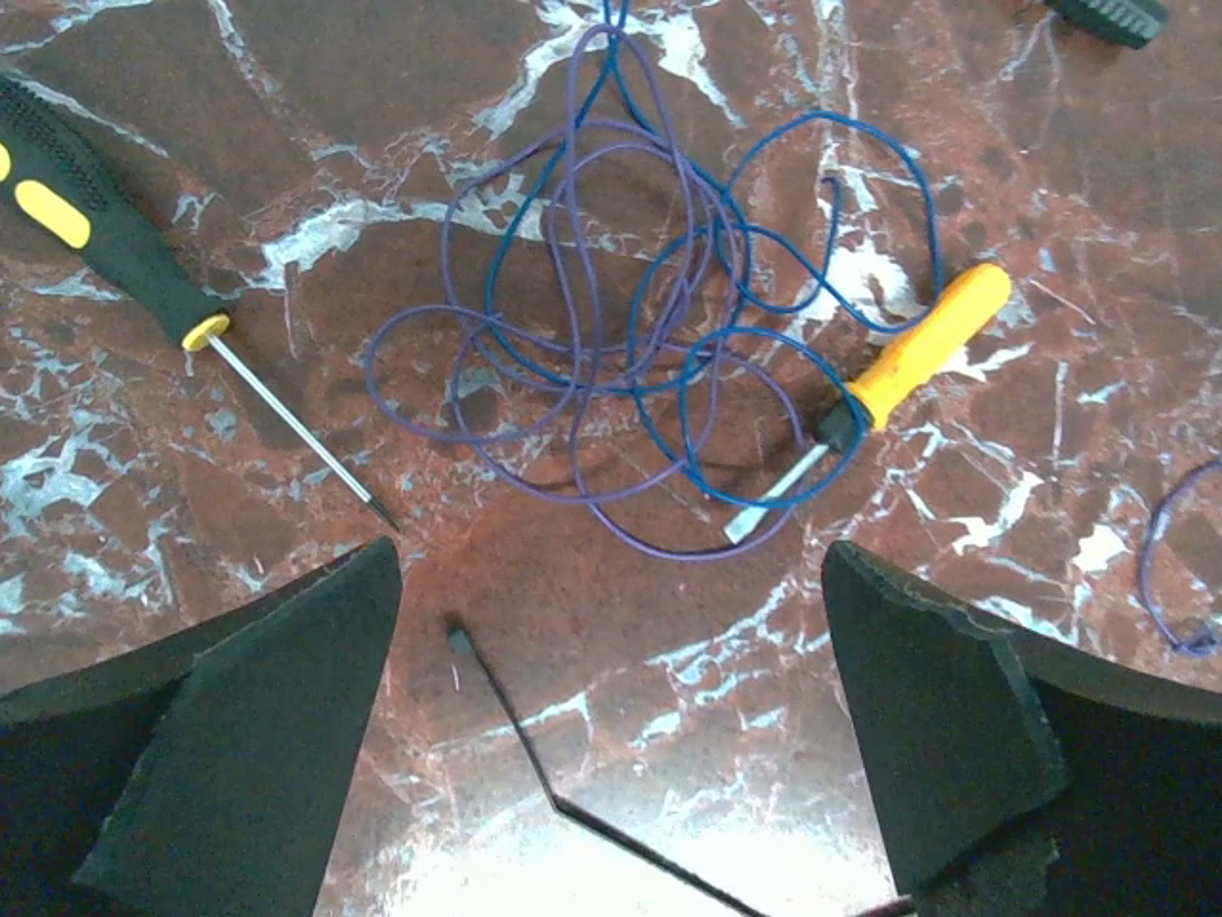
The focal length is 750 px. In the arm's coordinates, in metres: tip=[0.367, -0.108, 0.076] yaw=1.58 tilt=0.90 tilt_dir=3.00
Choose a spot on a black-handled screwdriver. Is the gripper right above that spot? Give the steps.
Black-handled screwdriver: pixel (58, 182)
Spot straight below the gripper: (541, 521)
Gap right in the picture: about -0.124 m
Gap up in the picture: about 0.088 m
Picture right, in the arm's axes = (cos(yaw), sin(yaw)) = (cos(1.58), sin(1.58)) = (-0.009, 1.000)
Picture up, in the arm's axes = (-sin(yaw), cos(yaw)) = (-1.000, -0.009)
Move = gap right * picture right + gap up * picture up = -0.124 * (-0.009, 1.000) + 0.088 * (-1.000, -0.009) = (-0.087, -0.125) m
Target = tip + move = (0.367, -0.108) + (-0.087, -0.125) = (0.280, -0.233) m
Length of the move = sqrt((-0.087)^2 + (-0.125)^2) = 0.152 m
Lined up (within 0.02 m)? 0.152 >= 0.02, so no
